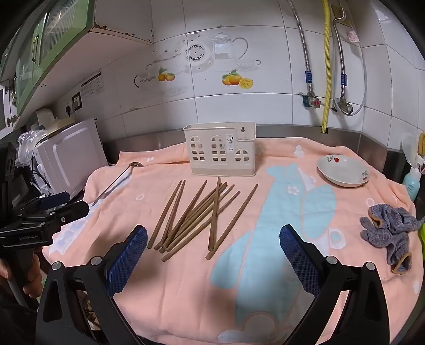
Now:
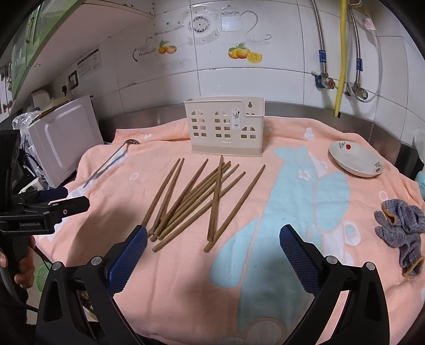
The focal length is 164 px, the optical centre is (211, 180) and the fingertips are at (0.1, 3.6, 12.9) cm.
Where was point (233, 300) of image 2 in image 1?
[231, 299]
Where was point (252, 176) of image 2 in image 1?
[246, 194]
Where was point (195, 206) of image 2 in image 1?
[197, 222]
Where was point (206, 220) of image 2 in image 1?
[207, 234]
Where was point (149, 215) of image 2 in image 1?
[157, 231]
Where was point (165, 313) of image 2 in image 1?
[173, 312]
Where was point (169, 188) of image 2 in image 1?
[173, 207]
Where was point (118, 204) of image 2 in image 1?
[126, 222]
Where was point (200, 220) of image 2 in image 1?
[201, 234]
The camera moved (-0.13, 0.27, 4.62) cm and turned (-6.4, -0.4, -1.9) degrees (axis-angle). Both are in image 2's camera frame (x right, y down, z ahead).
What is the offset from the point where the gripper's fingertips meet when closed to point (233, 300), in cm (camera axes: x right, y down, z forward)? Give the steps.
In image 1: (231, 299)
Lens distortion: large, but it mostly cancels out here
With the camera's turn undone = (231, 299) rotated by (6.4, 0.4, 1.9) degrees = (227, 274)
Shift in y = 274 − 300 = -26 px
Pixels from centre = 274 − 180 = 94 px
Depth = (focal length × move down − pixels from centre × move ahead) ÷ shift = (164 × 0.27 − 94 × 4.62) ÷ (-26) = (44.28 − 434.28) ÷ (-26) = -390 ÷ (-26) = 15.0 cm
Right of the camera ≈ 2.4 cm
Down from the camera ≈ 13.7 cm
Offset = (right, down, depth) − fingertips = (2.4, 13.7, 15.0) − (0.1, 3.6, 12.9) = (2.3, 10.1, 2.1) cm
If I closed now, would that point be between the fingertips? no
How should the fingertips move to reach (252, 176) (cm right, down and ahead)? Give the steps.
In image 1: (246, 194)
Lens distortion: small
With the camera's turn undone = (246, 194) rotated by (6.4, 0.4, 1.9) degrees = (247, 177)
Shift in x = 247 − 252 = -5 px, too small to triangulate
Depth ≈ 33.8 cm
Right of the camera = (x − centre x) × depth ÷ focal length = (252 − 211) × 33.8 ÷ 164 = 8.4 cm
Down from the camera = (y − centre y) × depth ÷ focal length = (176 − 180) × 33.8 ÷ 164 = -0.8 cm
Offset = (right, down, depth) − fingertips = (8.4, -0.8, 33.8) − (0.1, 3.6, 12.9) = (8.3, -4.4, 20.9) cm
If I closed now, would that point be between the fingertips? no
